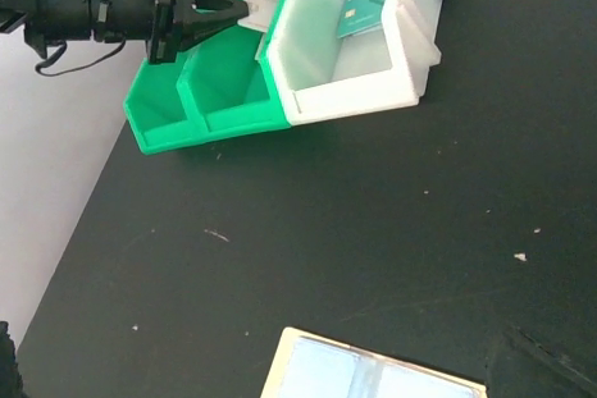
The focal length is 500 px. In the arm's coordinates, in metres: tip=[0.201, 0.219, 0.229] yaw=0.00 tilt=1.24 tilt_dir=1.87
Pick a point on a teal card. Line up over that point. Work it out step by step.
Teal card: pixel (361, 8)
Where the gripper would land: below the picture
Error right in the picture ≈ -0.031 m
Error up in the picture ≈ 0.395 m
Picture right, in the arm's axes = (cos(yaw), sin(yaw)) = (cos(0.00), sin(0.00)) = (1.000, 0.000)
Picture up, in the arm's axes = (-sin(yaw), cos(yaw)) = (0.000, 1.000)
Move = error right × picture right + error up × picture up = -0.031 × (1.000, 0.000) + 0.395 × (0.000, 1.000) = (-0.031, 0.395) m
New position = tip + move = (0.201, 0.219) + (-0.031, 0.395) = (0.170, 0.614) m
Distance to move = √((-0.031)² + 0.395²) = 0.396 m
Lined up before moving (within 0.02 m)? 0.396 ≥ 0.02, so no
